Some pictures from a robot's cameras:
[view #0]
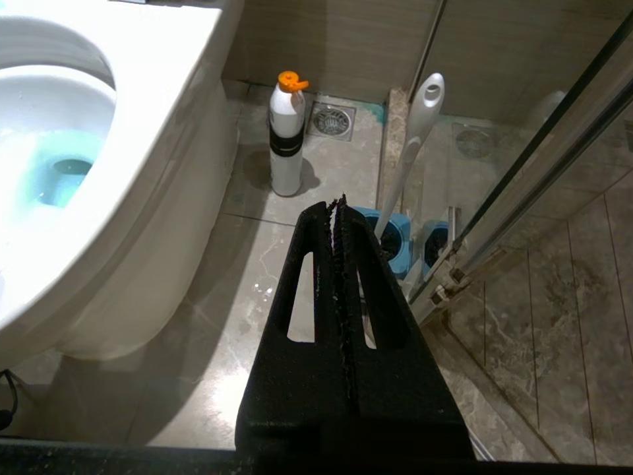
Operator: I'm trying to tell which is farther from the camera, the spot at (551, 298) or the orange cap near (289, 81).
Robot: The spot at (551, 298)
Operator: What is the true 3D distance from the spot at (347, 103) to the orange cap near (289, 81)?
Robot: Approx. 38.1 cm
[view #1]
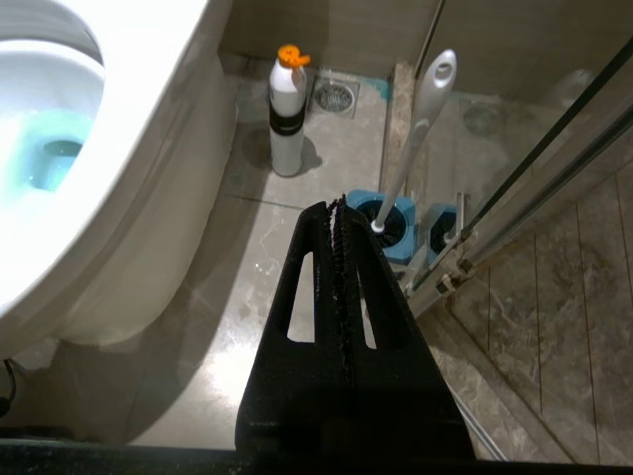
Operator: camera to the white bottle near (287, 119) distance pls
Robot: Approx. 68.5 cm
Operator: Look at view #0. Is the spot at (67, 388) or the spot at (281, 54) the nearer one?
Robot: The spot at (67, 388)
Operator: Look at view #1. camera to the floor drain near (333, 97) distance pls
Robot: Approx. 93.1 cm
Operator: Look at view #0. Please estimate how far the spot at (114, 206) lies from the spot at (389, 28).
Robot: Approx. 68.1 cm
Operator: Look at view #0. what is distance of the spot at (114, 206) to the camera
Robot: Approx. 36.0 cm
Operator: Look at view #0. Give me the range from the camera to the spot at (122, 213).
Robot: Approx. 37.5 cm
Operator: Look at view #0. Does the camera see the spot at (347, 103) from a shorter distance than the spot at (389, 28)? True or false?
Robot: False
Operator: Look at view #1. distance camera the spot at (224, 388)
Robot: Approx. 66.0 cm
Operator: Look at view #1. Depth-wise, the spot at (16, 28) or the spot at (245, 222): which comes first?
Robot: The spot at (16, 28)
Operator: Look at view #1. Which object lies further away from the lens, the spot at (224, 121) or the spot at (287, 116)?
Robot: The spot at (224, 121)
